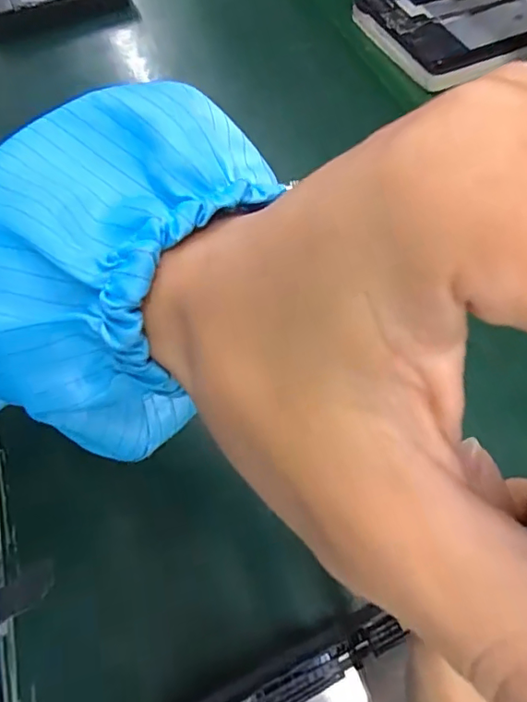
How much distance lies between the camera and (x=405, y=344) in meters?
0.069

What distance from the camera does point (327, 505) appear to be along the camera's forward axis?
0.245 feet

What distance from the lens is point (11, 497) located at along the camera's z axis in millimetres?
327

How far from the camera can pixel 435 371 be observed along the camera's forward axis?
2.82 inches

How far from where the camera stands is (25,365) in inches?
4.87

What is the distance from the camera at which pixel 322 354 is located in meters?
0.072

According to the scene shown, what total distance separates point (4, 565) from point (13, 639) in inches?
1.46

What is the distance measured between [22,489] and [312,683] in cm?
19.4

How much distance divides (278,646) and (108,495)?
0.128 metres

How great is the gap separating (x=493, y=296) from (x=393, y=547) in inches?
1.35

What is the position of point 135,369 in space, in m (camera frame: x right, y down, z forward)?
(-0.029, 0.003, 0.121)

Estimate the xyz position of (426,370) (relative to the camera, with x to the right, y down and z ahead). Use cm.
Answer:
(2.3, 0.2, 7.2)

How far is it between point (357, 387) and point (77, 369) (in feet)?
0.250

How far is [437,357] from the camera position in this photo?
0.229 feet

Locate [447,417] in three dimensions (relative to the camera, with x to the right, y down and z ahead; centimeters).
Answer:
(2.7, 0.9, 7.6)

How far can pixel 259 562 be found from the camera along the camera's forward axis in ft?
0.979

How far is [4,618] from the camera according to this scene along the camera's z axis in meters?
0.303

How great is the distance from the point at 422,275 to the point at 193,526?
284mm
